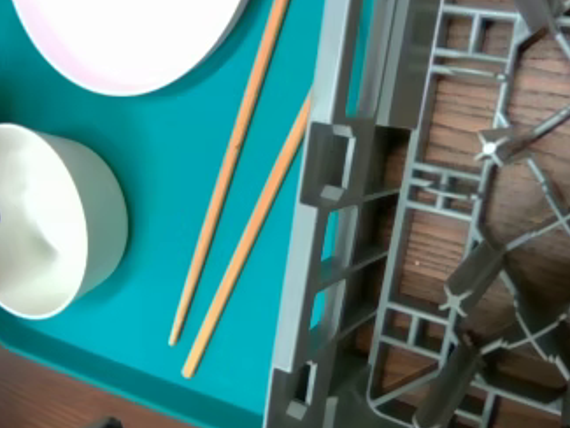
Give me the depth of the point at (120, 272). Reply in plain English.
Judging by eye, the point at (120, 272) is 38.9 centimeters from the camera.
Tell me if the point at (539, 242) is nearer to the camera than 61 centimeters.
yes
What's the camera depth reading for the point at (60, 335)? Reply in plain English.
The point at (60, 335) sits 42.9 centimeters from the camera.
Which of the point at (2, 351) or the point at (544, 107) is the shorter distance from the camera? Reply in plain English.
From the camera's viewpoint, the closer of the point at (2, 351) and the point at (544, 107) is the point at (544, 107).
Tell me the distance from the viewpoint to the point at (507, 244). Reply in plain English.
Relative to the camera, the point at (507, 244) sits at a depth of 24.8 centimeters.
How far from the camera would you say the point at (323, 316) is? Reply in plain English.
Looking through the camera, the point at (323, 316) is about 24.2 centimeters away.
